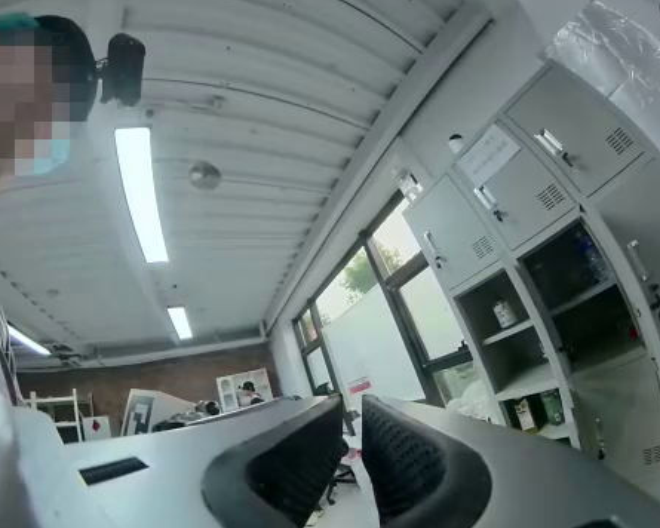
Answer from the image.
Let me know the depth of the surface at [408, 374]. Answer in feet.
6.3 feet.
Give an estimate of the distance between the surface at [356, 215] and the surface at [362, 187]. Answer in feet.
1.0 feet.
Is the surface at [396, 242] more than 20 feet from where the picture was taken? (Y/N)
N.
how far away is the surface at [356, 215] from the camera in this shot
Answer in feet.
7.2 feet.
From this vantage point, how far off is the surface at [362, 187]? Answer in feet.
6.6 feet.
